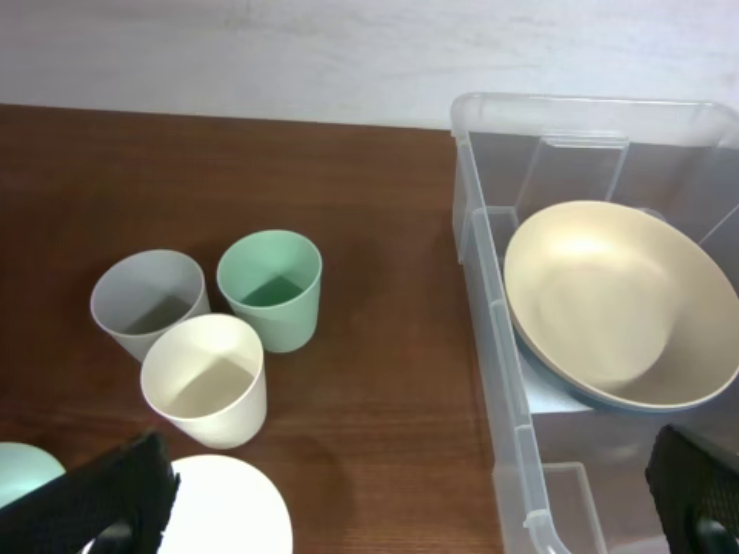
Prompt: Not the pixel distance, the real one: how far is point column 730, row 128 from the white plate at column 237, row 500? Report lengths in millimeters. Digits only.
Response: 524

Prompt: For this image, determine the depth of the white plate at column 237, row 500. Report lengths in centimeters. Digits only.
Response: 33.6

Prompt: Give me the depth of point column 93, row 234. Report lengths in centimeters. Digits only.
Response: 51.8

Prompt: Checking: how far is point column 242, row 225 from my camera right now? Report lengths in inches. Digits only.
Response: 20.8

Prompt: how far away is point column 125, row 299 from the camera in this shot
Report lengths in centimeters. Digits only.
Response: 39.3

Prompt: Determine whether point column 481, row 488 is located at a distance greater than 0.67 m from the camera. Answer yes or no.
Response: no

